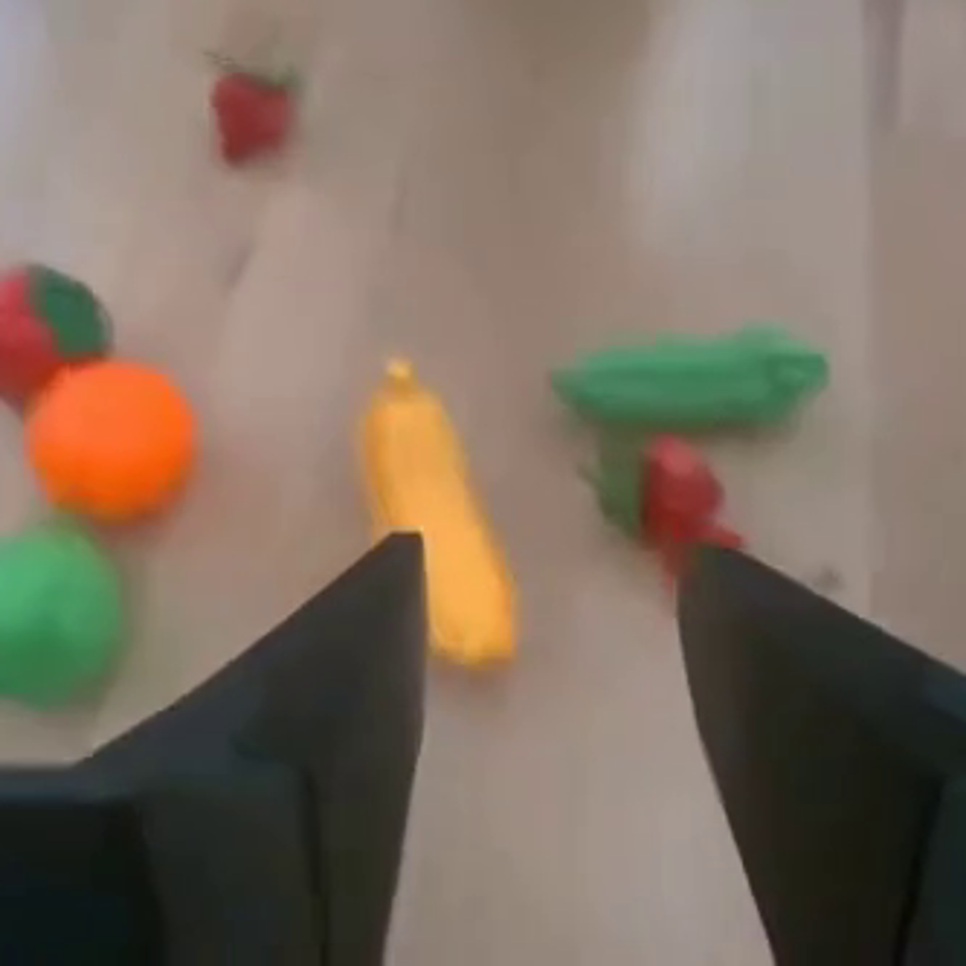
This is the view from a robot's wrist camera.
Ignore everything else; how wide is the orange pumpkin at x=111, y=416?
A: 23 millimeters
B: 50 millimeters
B: 50 millimeters
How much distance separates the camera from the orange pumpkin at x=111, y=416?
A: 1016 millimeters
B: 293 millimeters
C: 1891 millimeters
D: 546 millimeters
B: 293 millimeters
